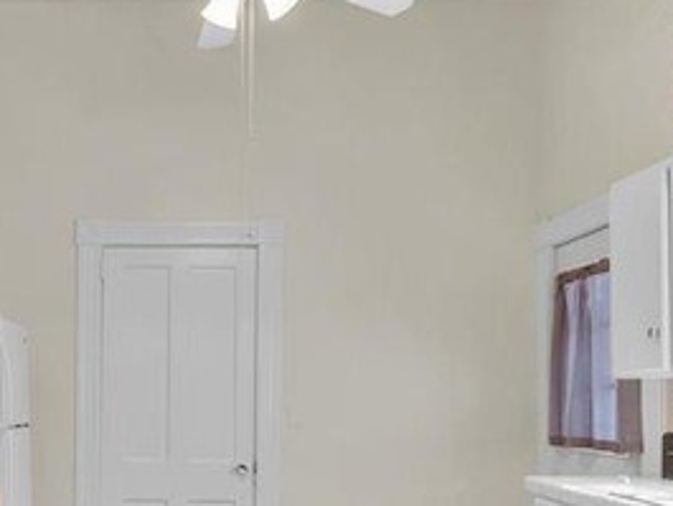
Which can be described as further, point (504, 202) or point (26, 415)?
point (504, 202)

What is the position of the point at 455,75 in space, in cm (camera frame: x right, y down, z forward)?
(62, -94, 554)

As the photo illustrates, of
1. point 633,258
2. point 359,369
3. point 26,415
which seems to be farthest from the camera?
point 359,369

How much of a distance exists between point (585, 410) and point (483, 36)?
212cm

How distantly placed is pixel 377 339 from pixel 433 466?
0.75 m

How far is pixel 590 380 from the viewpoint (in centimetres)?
474

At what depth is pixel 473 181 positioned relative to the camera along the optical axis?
5491 mm

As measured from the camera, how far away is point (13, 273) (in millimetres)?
5012

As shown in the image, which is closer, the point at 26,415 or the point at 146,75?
the point at 26,415

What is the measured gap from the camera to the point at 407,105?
18.0 ft

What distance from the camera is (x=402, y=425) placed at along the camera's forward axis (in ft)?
17.2

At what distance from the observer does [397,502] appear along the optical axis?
5.17m

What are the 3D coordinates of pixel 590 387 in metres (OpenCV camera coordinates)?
(1.18, 0.65, 4.73)

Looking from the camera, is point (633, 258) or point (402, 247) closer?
point (633, 258)

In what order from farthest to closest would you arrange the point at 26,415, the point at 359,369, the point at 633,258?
the point at 359,369, the point at 26,415, the point at 633,258

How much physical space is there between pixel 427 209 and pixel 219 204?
1.13 meters

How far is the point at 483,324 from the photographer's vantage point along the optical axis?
5.39 meters

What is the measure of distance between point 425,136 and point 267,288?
1200 mm

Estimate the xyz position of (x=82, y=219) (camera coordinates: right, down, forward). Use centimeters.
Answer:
(-137, -18, 510)

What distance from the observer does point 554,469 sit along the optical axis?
5.06 meters

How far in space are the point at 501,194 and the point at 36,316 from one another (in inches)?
103

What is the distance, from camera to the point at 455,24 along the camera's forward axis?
5.57m

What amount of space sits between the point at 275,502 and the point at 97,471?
970 millimetres
